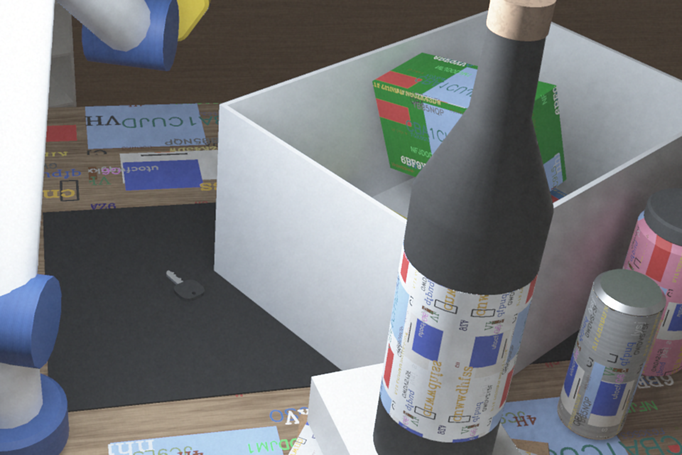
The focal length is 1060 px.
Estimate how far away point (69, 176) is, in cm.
106.0
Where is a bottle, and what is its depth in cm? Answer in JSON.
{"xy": [470, 255], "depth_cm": 53.9}
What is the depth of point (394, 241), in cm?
75.9
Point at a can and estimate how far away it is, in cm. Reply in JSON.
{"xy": [610, 352], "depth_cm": 77.4}
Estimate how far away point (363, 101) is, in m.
0.98
